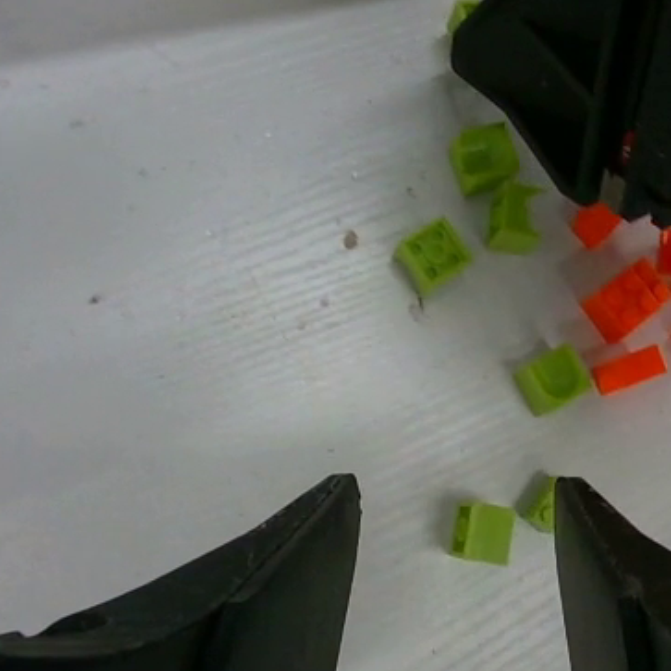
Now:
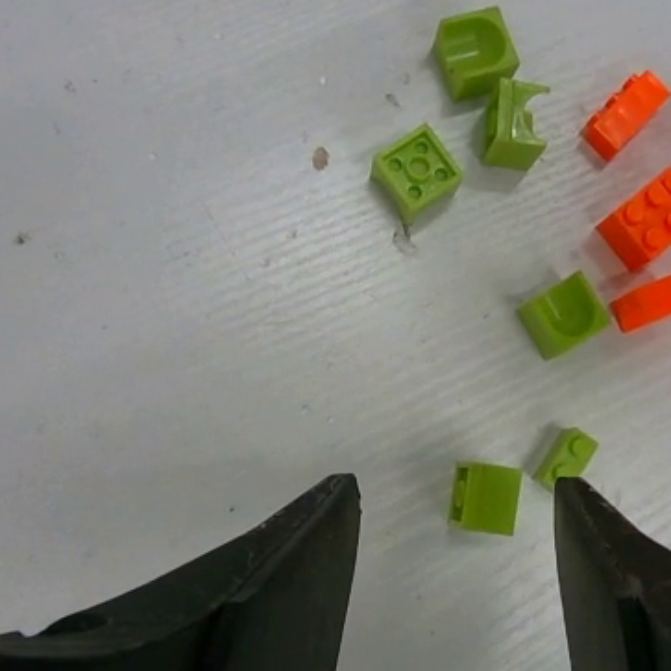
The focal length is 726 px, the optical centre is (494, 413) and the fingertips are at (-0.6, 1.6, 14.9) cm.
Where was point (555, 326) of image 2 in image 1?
[544, 387]
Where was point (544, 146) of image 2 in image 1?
[539, 237]
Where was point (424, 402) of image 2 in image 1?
[431, 449]
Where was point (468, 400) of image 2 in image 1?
[469, 448]
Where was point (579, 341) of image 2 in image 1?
[564, 401]
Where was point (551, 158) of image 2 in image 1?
[545, 247]
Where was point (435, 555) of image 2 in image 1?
[437, 582]
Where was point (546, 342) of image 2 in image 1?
[536, 402]
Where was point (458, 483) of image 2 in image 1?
[459, 520]
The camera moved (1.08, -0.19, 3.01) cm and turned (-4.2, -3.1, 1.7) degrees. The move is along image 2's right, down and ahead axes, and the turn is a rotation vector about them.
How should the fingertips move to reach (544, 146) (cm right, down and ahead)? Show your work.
In image 1: (539, 237)
Lens distortion: small
Without the rotation = (539, 237) rotated by (4.2, 3.1, -1.7) degrees = (574, 177)
Parallax in y = 177 − 146 = 31 px
Pixels from centre = 177 − 413 = -236 px
Depth = (focal length × move down − pixels from centre × move ahead) / parallax = (726 × (-0.19) − (-236) × 3.01) / 31 = (-137.94 − (-710.36)) / 31 = 572.42 / 31 = 18.5 cm
Right of the camera = (x − centre x) × depth / focal length = (544 − 494) × 18.5 / 726 = 1.3 cm
Down from the camera = (y − centre y) × depth / focal length = (146 − 413) × 18.5 / 726 = -6.8 cm
From the fingertips = (right, down, depth) − fingertips = (1.3, -6.8, 18.5) − (-0.6, 1.6, 14.9) = (1.9, -8.4, 3.6) cm
Between the fingers? no
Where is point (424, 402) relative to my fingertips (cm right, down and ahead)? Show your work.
In image 1: (431, 449)
Lens distortion: small
Without the rotation = (431, 449) rotated by (4.2, 3.1, -1.7) degrees = (471, 397)
Parallax in x = 471 − 424 = 47 px
Pixels from centre = 471 − 494 = -23 px
Depth = (focal length × move right − pixels from centre × move ahead) / parallax = (726 × 1.08 − (-23) × 3.01) / 47 = (784.08 − (-69.23)) / 47 = 853.31 / 47 = 18.2 cm
Right of the camera = (x − centre x) × depth / focal length = (424 − 494) × 18.2 / 726 = -1.8 cm
Down from the camera = (y − centre y) × depth / focal length = (402 − 413) × 18.2 / 726 = -0.3 cm
From the fingertips = (right, down, depth) − fingertips = (-1.8, -0.3, 18.2) − (-0.6, 1.6, 14.9) = (-1.2, -1.9, 3.3) cm
Between the fingers? no
